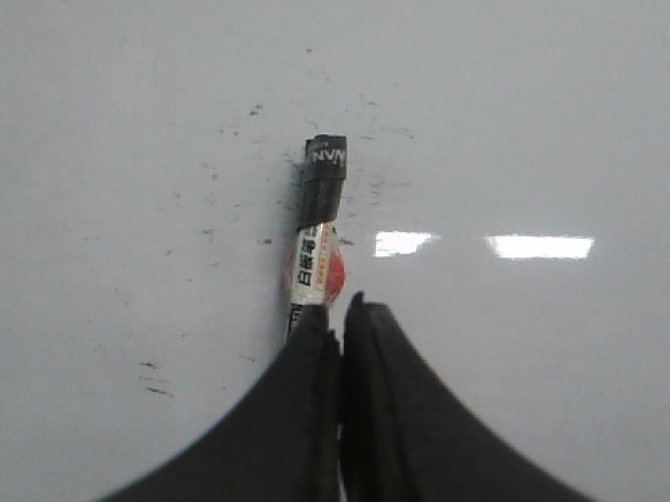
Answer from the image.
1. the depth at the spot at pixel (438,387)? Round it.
9 cm.
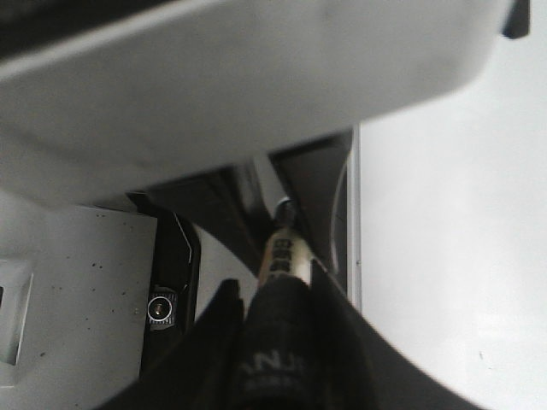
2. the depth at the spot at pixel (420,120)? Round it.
42 cm.
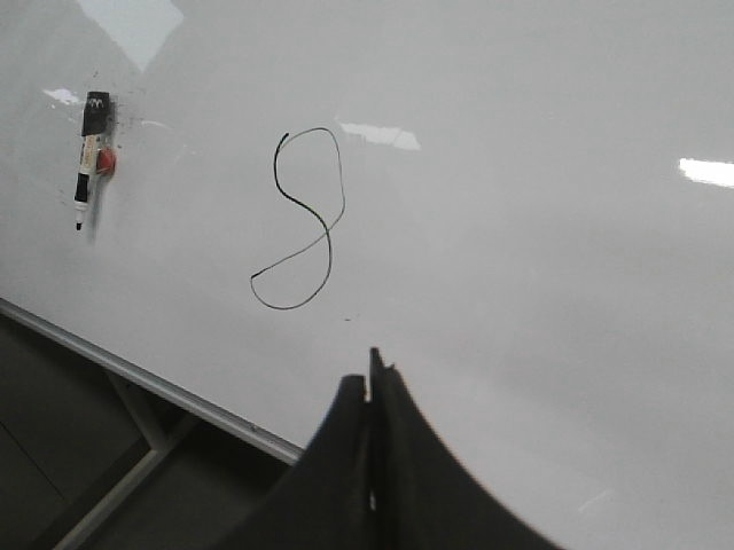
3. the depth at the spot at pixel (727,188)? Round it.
30 cm.
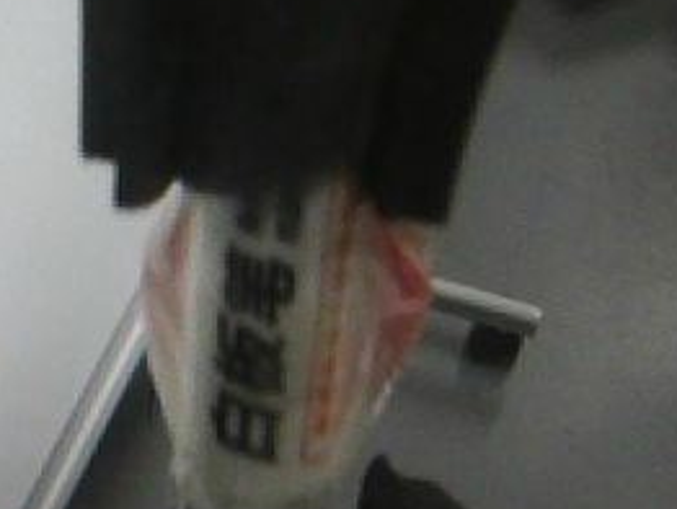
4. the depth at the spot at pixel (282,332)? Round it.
10 cm.
